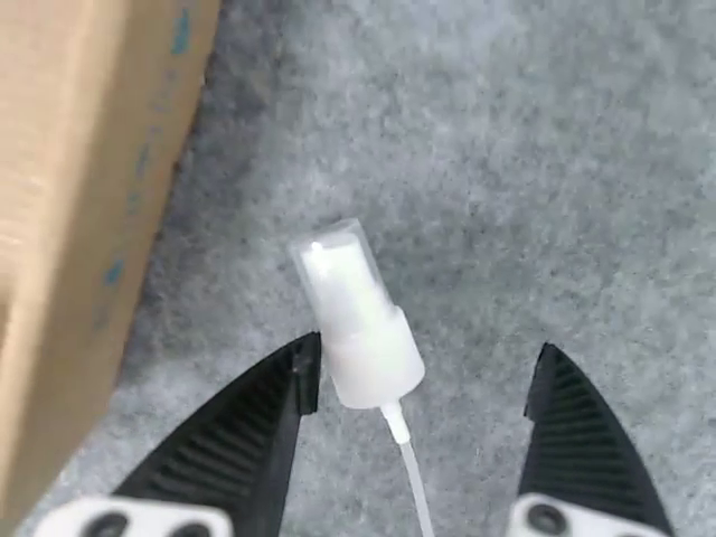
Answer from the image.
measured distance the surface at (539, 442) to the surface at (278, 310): 7.3cm
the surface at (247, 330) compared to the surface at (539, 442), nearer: the surface at (539, 442)
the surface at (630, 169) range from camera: 13.3cm
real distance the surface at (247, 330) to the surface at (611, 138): 10.8cm
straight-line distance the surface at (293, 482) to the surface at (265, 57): 11.5cm
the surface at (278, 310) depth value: 13.5cm
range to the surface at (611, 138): 13.1cm
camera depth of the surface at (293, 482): 14.7cm
